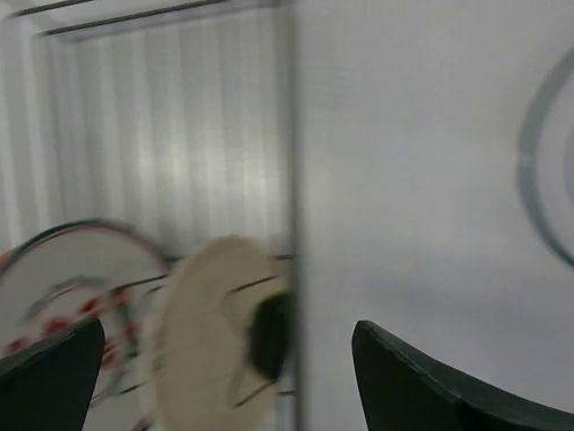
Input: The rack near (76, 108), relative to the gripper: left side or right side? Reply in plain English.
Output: Measured against the claw, the rack near (76, 108) lies left.
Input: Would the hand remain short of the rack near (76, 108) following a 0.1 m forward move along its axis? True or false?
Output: true
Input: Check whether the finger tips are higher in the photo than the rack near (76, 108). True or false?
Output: False.
